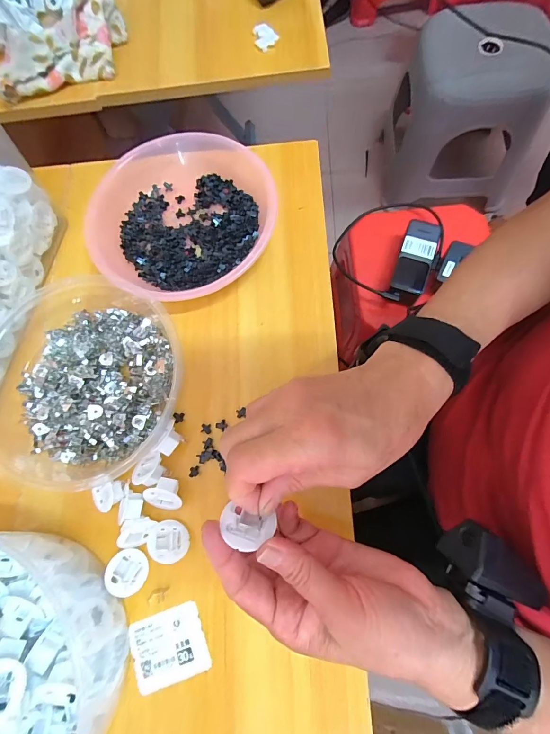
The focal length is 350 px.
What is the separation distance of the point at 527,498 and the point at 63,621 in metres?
0.339

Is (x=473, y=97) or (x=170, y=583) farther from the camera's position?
(x=473, y=97)

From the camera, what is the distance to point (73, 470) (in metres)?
0.314

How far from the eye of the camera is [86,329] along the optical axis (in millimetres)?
341

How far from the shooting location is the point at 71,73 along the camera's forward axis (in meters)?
0.436

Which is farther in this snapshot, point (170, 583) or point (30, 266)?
point (30, 266)

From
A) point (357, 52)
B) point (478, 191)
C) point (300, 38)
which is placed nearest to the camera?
point (300, 38)

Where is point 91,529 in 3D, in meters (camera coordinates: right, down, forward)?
(-0.169, 0.150, 0.320)

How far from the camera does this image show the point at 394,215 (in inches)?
24.70

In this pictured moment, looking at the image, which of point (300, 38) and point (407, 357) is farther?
point (300, 38)

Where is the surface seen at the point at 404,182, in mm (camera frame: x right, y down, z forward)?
(308, -439, 827)

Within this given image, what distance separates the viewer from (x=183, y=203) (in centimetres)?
39.2

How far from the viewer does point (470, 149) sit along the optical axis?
0.769 metres

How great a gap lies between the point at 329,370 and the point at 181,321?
0.156m

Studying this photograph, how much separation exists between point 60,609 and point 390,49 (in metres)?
1.502

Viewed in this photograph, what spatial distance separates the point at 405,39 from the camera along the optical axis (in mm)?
1069

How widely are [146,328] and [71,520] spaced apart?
190mm

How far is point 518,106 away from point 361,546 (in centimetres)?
90.8

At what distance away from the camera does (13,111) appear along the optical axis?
45.0 centimetres

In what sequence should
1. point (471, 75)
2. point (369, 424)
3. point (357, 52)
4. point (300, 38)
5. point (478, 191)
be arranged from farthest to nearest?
point (357, 52), point (478, 191), point (471, 75), point (300, 38), point (369, 424)

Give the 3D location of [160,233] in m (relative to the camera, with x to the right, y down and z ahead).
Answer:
(-0.125, -0.146, 0.378)

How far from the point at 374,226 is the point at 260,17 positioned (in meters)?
0.335

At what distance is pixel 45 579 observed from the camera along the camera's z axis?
26.0cm
